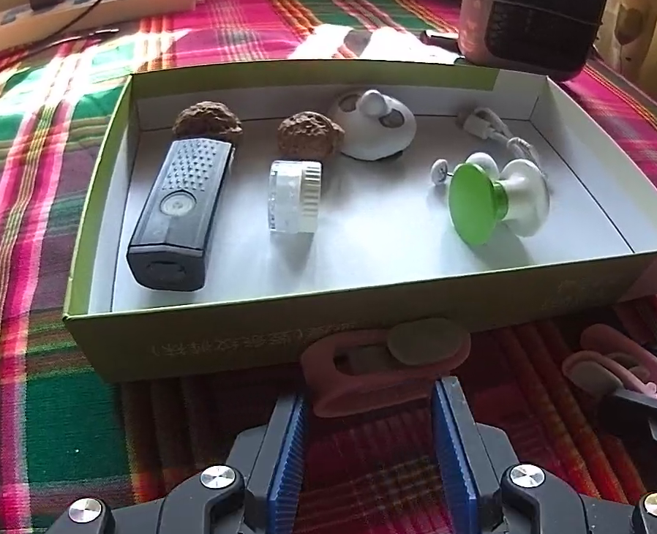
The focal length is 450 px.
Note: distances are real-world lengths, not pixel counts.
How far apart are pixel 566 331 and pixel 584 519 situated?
0.374 feet

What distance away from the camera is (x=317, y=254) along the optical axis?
0.171m

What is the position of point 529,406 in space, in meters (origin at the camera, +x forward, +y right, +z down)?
(0.137, 0.068, 0.048)

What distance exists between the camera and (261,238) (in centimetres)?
17.4

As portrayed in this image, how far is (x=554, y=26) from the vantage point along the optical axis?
0.277m

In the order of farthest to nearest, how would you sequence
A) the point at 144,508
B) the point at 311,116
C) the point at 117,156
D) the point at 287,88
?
the point at 287,88
the point at 311,116
the point at 117,156
the point at 144,508

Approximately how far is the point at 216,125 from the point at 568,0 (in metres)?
0.277

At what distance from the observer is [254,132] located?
0.220 metres

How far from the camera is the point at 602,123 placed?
11.52 inches

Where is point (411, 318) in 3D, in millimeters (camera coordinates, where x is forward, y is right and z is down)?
(133, 25, 15)

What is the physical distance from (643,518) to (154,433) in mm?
127

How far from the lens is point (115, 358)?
11.7cm

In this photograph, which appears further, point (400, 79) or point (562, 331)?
point (400, 79)

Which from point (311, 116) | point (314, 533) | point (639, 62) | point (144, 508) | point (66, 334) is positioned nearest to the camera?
point (144, 508)

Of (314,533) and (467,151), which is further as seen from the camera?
(467,151)

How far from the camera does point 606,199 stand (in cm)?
20.8

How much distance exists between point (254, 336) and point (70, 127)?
0.621ft

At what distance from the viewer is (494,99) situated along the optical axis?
24.6 cm

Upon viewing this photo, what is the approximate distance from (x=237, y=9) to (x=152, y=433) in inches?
14.97

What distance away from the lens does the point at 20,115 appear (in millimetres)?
231

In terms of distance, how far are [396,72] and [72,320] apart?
0.645ft

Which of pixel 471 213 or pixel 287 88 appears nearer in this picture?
pixel 471 213

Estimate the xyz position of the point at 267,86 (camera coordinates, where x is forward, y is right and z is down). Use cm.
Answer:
(21.5, -3.2, -9.1)
